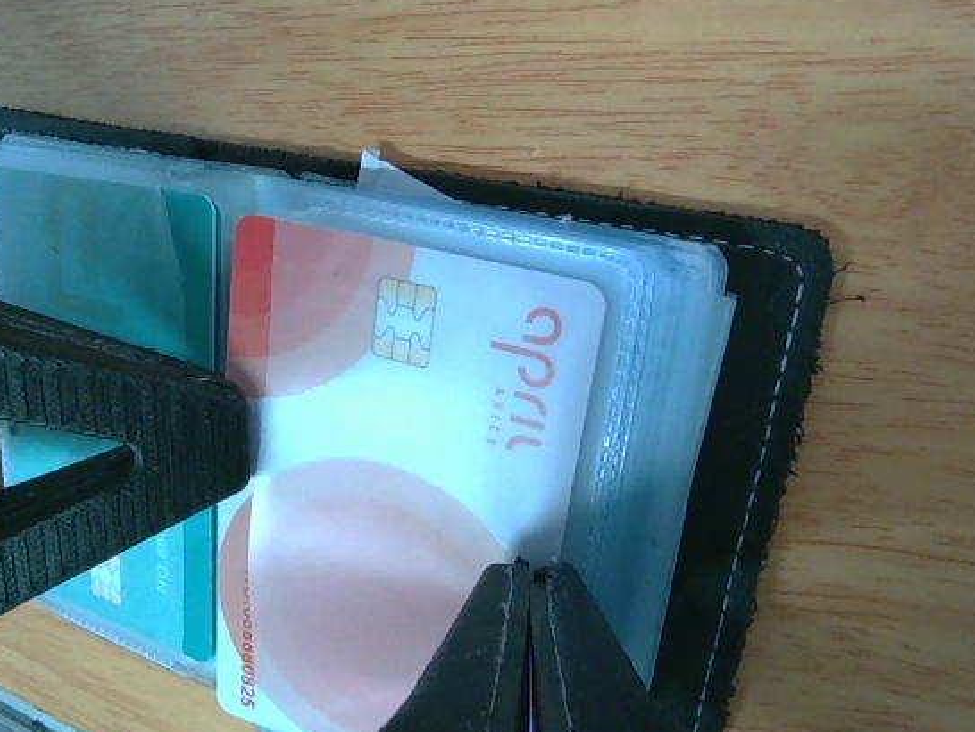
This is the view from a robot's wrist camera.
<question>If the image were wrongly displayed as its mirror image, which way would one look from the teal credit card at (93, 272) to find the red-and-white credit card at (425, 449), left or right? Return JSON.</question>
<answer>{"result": "left"}</answer>
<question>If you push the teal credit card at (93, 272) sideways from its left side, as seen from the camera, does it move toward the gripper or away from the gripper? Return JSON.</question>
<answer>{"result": "toward the gripper"}</answer>
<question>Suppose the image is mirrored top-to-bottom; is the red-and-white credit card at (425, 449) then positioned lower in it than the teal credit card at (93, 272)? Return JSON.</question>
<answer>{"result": "no"}</answer>
